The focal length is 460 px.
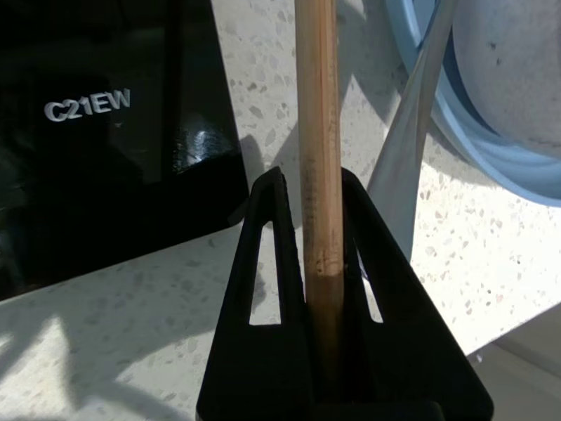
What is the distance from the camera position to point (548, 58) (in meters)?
0.126

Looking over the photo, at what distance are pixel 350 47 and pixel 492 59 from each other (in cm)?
4.3

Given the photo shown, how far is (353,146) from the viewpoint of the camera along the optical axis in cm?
15.7

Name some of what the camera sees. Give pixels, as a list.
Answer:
- light wooden chopstick [317, 86]
- black induction hob [22, 120]
- silver fork [415, 135]
- pale blue plate [486, 157]

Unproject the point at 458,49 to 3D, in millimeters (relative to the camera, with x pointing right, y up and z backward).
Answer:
(58, 52, -150)

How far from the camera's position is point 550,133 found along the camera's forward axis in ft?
0.469

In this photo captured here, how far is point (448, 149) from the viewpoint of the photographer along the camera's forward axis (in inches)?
6.95

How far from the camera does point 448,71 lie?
0.517ft

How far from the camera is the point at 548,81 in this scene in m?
0.130

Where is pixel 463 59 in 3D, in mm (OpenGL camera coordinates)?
(59, 49, -150)

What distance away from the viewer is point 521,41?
13.0cm

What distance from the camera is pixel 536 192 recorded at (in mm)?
167
